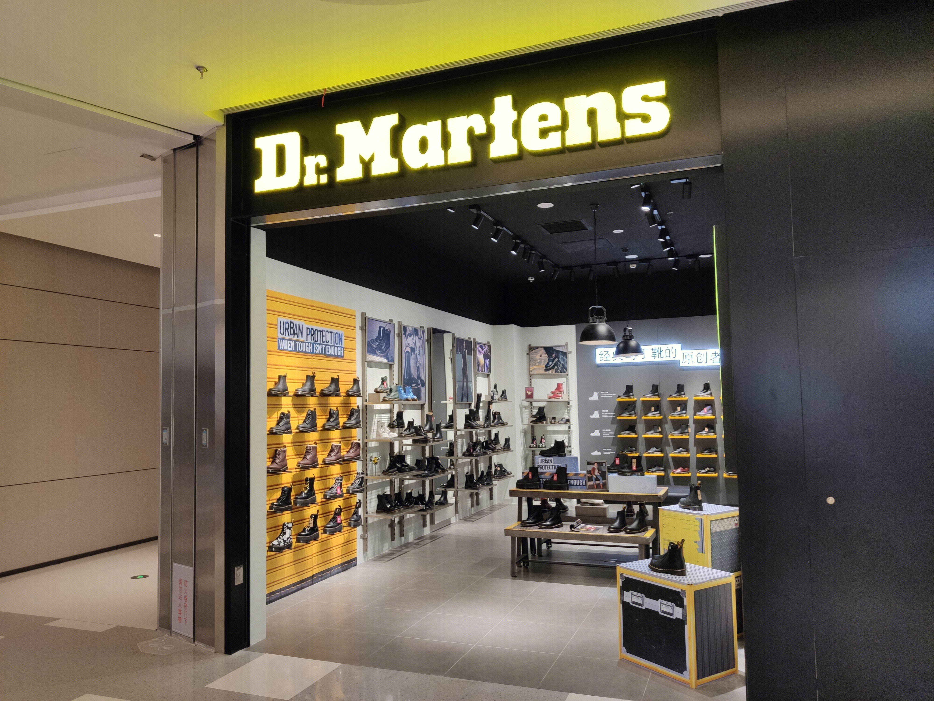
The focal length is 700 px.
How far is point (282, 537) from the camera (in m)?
6.02
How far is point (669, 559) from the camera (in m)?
4.43
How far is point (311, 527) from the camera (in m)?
6.27
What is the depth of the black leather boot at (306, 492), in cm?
631.6
